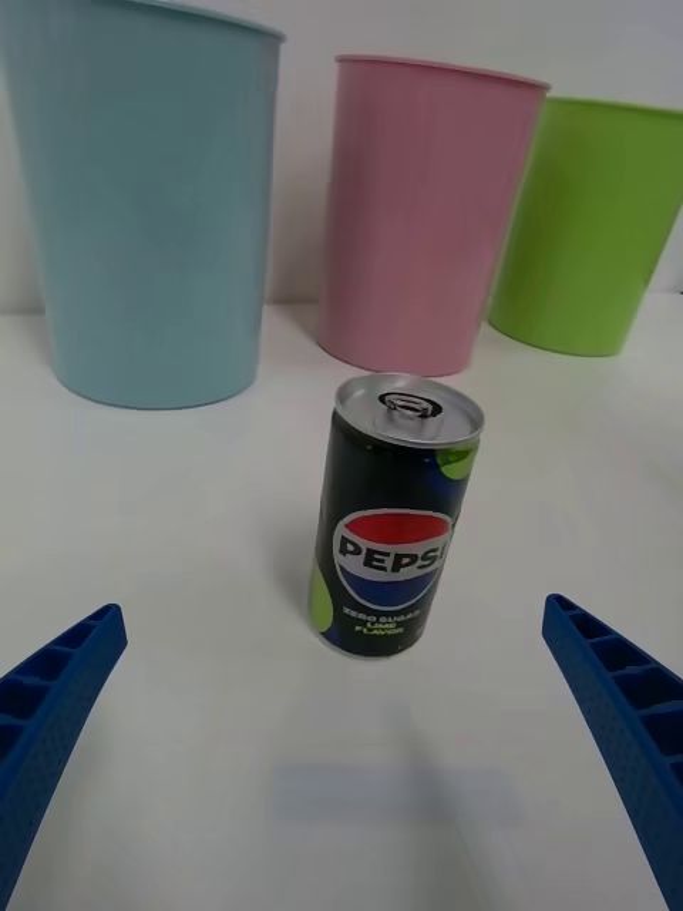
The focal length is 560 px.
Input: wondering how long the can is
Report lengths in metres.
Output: 0.113 m
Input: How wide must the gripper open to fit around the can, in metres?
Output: 0.049 m
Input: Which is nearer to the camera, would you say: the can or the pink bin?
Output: the can
